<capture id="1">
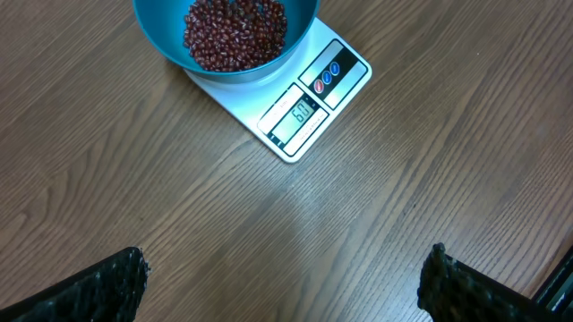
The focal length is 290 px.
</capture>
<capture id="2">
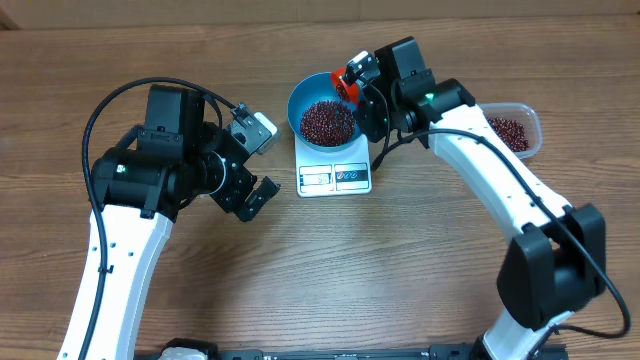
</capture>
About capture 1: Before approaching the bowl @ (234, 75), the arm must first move 4.6 cm left and 2.9 cm up.
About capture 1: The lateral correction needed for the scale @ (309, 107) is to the right.
